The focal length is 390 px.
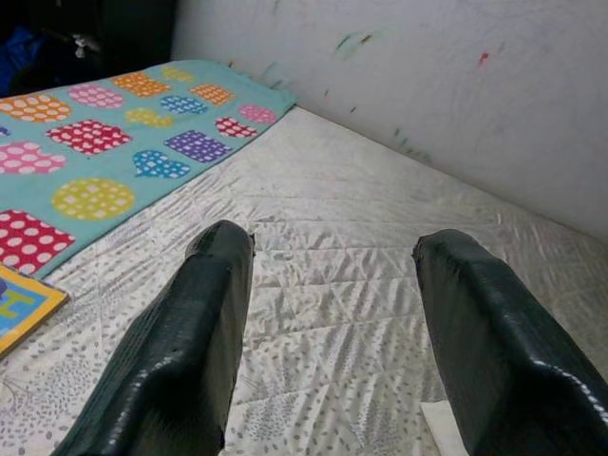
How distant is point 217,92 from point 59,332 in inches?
36.97

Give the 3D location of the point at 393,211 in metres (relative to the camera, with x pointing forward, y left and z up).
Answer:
(1.002, -0.238, 0.037)

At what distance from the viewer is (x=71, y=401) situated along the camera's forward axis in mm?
430

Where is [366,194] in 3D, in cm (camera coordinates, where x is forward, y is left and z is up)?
(103.2, -17.1, 8.4)

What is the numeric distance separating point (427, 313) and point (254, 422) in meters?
0.443

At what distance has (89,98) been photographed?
3.177 feet

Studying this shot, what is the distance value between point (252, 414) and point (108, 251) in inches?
13.45

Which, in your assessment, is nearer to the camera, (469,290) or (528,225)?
(469,290)

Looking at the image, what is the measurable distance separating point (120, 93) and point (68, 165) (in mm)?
375

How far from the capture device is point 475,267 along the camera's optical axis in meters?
0.075

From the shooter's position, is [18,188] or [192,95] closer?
[18,188]

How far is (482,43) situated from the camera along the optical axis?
1.172 metres

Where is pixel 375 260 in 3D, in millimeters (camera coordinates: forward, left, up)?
(809, -154, -74)

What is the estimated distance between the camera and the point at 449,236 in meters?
0.092

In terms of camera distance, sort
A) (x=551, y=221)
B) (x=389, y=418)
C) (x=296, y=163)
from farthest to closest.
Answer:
(x=551, y=221)
(x=296, y=163)
(x=389, y=418)

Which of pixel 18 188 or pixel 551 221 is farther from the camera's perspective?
pixel 551 221

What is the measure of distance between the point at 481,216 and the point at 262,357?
879 mm

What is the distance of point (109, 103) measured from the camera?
978 millimetres

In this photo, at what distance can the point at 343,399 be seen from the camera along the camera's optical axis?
0.533m

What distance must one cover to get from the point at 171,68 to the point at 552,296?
128.9 centimetres

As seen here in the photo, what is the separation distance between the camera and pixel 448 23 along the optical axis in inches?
46.47

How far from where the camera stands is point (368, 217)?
0.940 m

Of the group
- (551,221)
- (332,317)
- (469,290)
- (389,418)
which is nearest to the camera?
(469,290)
